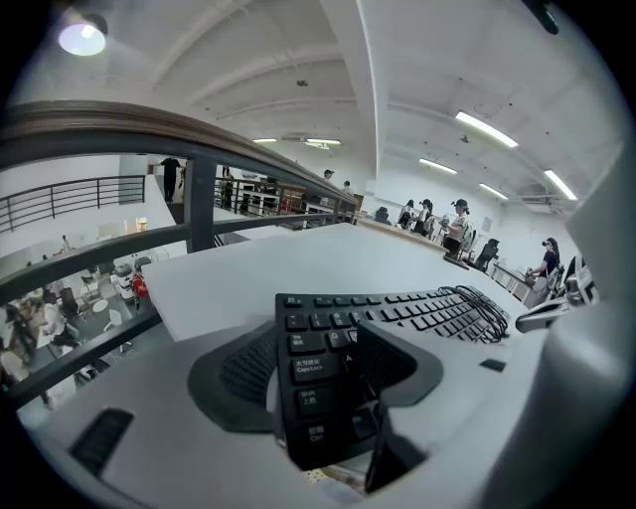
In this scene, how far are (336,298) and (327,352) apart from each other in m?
0.043

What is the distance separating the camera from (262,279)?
0.664 ft

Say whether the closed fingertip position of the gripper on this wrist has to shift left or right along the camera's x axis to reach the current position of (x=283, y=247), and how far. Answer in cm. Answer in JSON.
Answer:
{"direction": "left", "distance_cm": 8.5}

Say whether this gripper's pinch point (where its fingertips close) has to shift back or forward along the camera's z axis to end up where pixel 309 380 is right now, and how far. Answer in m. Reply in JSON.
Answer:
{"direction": "back", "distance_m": 0.040}

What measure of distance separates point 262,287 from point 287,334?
10.5 cm

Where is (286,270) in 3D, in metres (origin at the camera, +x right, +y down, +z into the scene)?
(-0.050, 0.027, 0.241)

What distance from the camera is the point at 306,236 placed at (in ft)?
1.535

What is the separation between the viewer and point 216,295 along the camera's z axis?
0.487 feet

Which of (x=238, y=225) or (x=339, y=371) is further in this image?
(x=238, y=225)

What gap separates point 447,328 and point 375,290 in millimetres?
131

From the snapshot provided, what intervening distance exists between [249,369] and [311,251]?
0.966ft

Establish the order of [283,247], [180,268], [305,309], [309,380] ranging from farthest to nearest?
[283,247] > [180,268] > [305,309] > [309,380]

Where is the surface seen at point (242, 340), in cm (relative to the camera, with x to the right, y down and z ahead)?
(-3.8, 4.4, 6.6)

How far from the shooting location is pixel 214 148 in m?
0.215

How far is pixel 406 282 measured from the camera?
294 millimetres

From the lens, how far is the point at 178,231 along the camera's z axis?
0.219 m

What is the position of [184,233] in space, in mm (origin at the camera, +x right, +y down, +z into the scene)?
(-252, -40, 230)

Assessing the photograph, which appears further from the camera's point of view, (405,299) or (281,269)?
(281,269)

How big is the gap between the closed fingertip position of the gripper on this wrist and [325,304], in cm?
1.5

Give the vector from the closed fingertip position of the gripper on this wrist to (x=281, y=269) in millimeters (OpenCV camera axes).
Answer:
(-66, -28, 129)

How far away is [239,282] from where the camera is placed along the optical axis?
182 mm

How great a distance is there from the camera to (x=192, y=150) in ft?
0.604

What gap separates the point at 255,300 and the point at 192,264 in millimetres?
125

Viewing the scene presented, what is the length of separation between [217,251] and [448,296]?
1.197ft

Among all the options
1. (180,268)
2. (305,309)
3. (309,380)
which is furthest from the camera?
(180,268)

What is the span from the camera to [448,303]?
137mm

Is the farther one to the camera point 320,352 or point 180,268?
point 180,268
